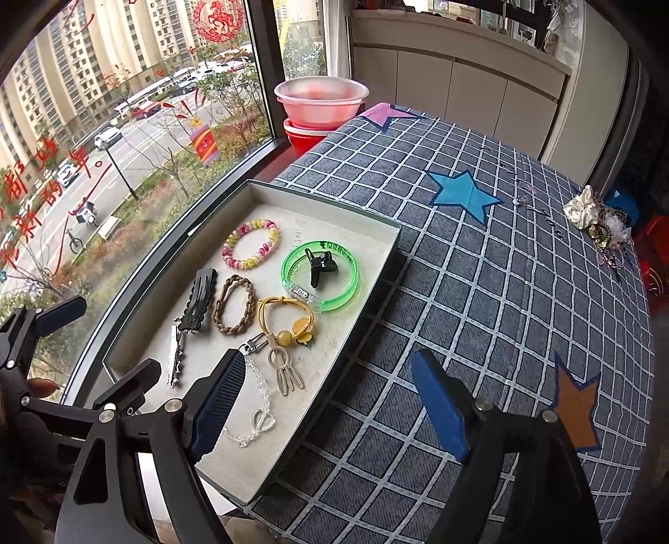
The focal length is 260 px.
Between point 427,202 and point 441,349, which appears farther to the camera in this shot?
point 427,202

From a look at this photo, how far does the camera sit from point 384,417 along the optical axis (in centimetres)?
19.2

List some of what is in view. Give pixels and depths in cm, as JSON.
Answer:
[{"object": "checked cloth", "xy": [502, 272], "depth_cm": 25.4}]

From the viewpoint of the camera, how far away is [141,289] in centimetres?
76.0

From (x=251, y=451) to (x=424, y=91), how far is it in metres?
1.551

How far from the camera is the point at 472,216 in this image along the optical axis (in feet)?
0.990

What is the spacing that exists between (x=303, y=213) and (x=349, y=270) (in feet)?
0.335

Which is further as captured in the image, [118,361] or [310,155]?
[310,155]

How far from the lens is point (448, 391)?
82 mm

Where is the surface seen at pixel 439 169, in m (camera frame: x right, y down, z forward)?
(0.182, -0.189, 0.360)

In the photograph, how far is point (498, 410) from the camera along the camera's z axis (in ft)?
0.222

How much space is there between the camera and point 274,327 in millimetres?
236

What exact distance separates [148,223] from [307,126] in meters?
0.745

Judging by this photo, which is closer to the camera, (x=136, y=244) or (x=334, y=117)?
(x=136, y=244)

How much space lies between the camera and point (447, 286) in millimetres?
250

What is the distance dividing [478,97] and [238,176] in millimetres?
1258

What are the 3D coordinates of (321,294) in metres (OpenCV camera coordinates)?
(-0.006, 0.008, 0.252)

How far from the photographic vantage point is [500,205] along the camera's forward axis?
0.313m
